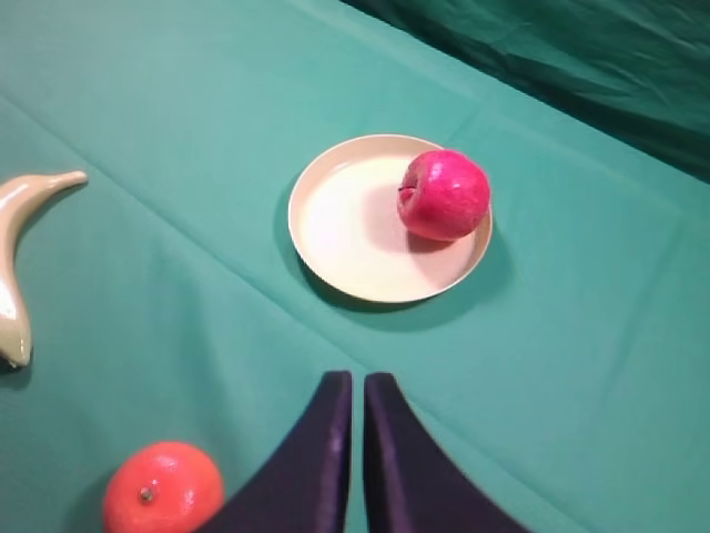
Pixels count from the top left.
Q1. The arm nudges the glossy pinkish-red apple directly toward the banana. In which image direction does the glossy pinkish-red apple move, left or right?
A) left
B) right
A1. A)

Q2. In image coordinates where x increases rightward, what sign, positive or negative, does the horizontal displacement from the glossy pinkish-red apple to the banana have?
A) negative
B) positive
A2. A)

